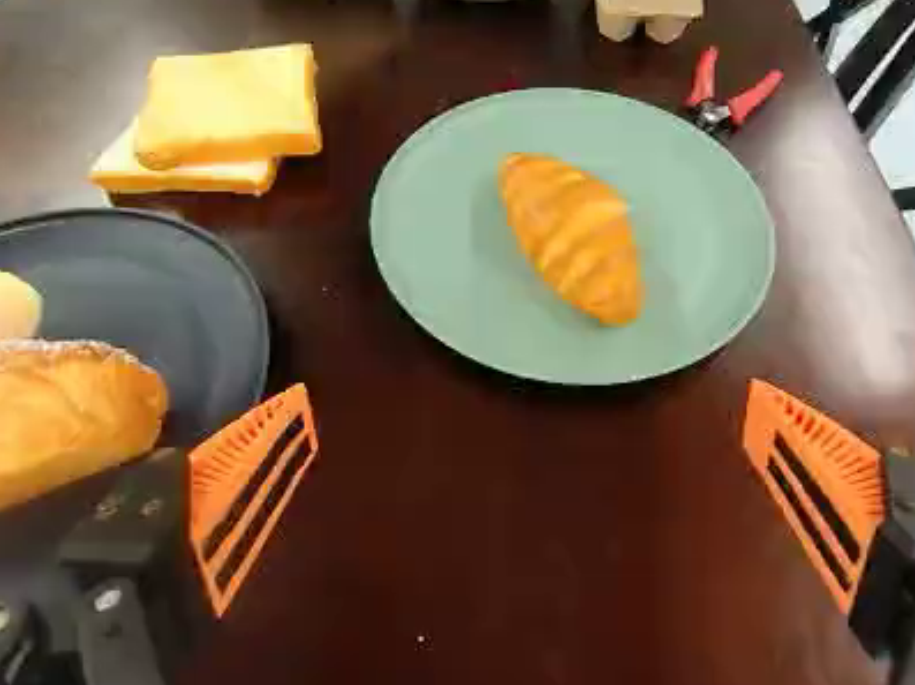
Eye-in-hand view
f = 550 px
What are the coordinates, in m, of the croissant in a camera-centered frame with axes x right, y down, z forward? (0.024, -0.036, 0.315)
